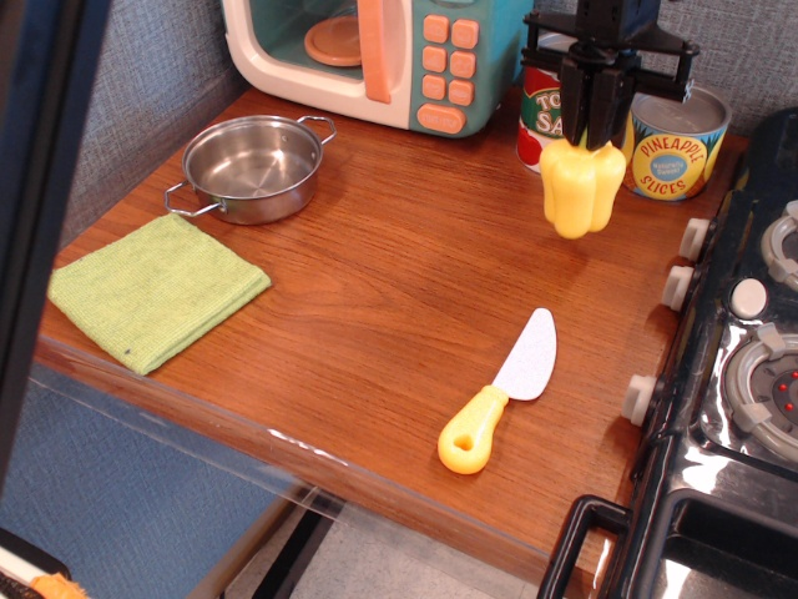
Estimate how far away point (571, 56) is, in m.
0.43
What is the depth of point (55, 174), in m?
0.16
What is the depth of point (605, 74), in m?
0.42
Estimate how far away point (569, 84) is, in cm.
43.4
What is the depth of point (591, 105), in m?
0.46
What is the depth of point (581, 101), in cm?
44.2
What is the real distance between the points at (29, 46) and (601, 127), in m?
0.35
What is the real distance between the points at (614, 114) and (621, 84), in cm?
1.8
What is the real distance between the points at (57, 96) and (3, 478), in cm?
9.1
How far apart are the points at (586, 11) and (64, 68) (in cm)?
32.6
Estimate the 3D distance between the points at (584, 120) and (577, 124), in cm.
0.8
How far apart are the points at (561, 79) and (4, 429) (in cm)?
35.6
